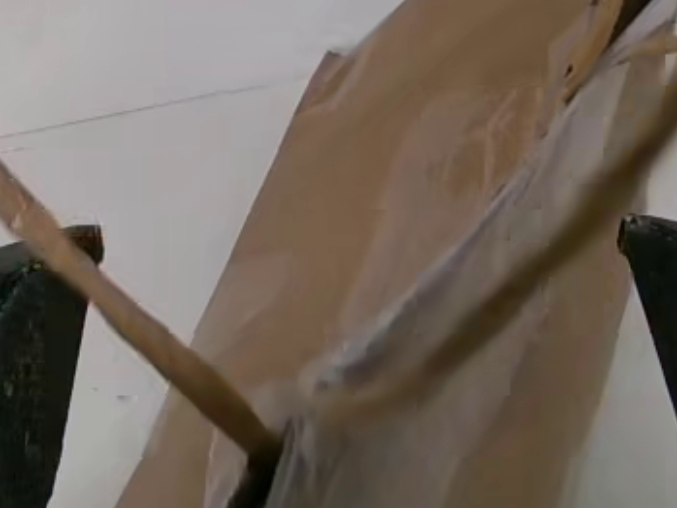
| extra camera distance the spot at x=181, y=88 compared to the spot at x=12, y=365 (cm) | 21.6 |
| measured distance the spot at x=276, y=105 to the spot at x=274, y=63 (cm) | 2.3 |
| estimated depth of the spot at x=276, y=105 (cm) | 28.6 |
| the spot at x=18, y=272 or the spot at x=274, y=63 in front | spot at x=18, y=272 |
